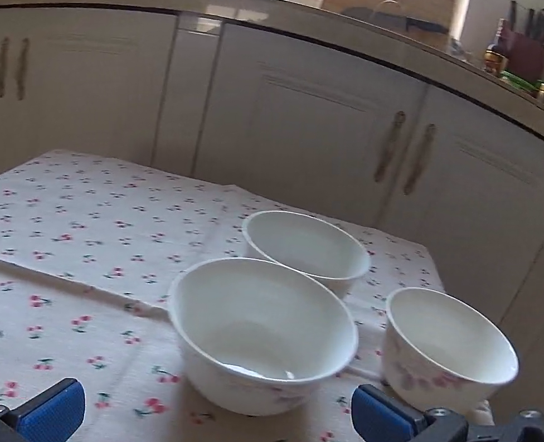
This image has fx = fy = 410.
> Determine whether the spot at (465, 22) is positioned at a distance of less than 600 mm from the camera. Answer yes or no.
No.
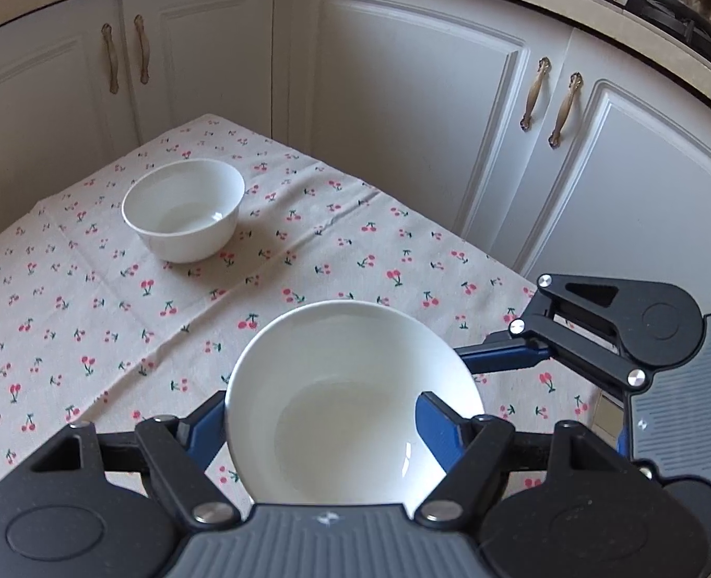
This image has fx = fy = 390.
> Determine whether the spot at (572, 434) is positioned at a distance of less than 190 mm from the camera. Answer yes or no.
Yes.
